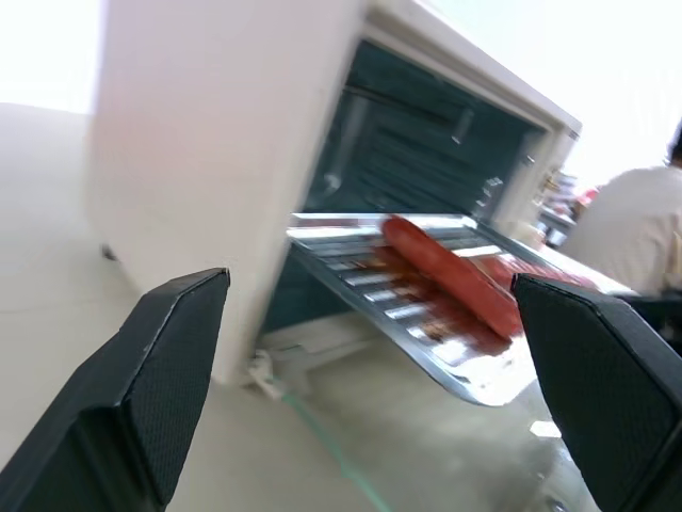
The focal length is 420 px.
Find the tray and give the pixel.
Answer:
(425, 332)

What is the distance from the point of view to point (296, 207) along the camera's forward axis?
6.62 inches

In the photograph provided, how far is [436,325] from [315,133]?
10.6cm

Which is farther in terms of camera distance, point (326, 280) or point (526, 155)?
point (526, 155)

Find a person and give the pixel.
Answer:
(628, 234)

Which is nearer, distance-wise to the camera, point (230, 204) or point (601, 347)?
point (601, 347)

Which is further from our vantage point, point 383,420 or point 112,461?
point 383,420

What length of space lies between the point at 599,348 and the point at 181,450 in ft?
0.246

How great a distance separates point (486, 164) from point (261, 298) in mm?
285

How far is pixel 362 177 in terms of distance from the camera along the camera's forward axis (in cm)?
49.1

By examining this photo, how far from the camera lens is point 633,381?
0.064 metres

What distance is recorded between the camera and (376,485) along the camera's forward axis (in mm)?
215

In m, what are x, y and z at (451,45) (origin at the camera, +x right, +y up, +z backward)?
(0.045, 0.085, -0.167)

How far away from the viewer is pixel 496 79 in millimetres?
213

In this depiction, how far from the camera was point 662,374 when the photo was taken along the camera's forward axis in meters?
0.061

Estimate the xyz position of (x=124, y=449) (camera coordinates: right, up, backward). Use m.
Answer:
(-0.031, -0.028, -0.060)

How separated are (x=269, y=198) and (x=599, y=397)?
0.404 feet

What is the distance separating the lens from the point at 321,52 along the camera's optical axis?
140 mm

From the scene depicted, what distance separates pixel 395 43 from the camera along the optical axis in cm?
15.4
